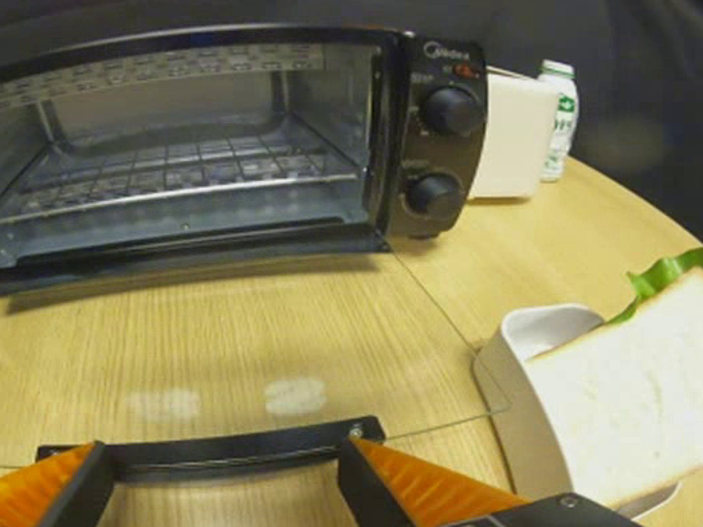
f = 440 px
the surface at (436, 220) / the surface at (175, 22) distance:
54.1 cm
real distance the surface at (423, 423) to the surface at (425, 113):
20.4 cm
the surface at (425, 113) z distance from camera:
25.4 cm
